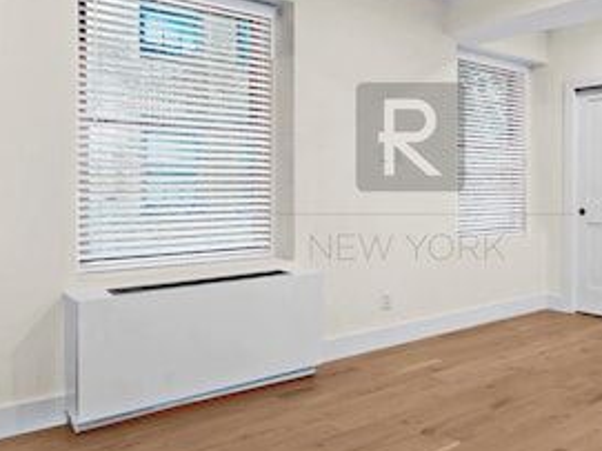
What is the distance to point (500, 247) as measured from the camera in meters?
5.09

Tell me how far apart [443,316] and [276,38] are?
247 cm

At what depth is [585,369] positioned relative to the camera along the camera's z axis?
3610mm

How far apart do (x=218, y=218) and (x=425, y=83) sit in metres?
1.96

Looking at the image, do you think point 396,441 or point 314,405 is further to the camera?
point 314,405

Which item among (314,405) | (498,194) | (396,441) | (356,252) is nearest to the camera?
(396,441)

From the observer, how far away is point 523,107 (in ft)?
17.7

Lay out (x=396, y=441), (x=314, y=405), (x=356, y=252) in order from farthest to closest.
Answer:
(x=356, y=252)
(x=314, y=405)
(x=396, y=441)

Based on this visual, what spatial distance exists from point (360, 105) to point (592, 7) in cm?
174

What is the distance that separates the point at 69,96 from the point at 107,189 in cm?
54

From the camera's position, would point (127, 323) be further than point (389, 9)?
No

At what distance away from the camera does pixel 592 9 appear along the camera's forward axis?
371 cm

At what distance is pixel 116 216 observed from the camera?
11.6ft

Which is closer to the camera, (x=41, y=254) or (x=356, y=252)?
(x=41, y=254)

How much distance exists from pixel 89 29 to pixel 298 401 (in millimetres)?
2320

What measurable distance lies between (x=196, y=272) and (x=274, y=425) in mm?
1053

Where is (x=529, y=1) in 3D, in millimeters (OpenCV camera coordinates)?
(1624, -1592, 3872)

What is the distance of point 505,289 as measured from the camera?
5132mm

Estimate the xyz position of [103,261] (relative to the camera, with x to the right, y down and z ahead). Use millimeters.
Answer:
(-1033, 175, 3510)

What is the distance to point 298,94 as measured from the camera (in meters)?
3.92

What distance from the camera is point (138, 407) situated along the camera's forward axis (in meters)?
3.28

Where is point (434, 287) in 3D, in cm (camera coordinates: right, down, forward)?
(109, 49, 466)

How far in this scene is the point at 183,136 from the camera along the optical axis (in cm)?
367
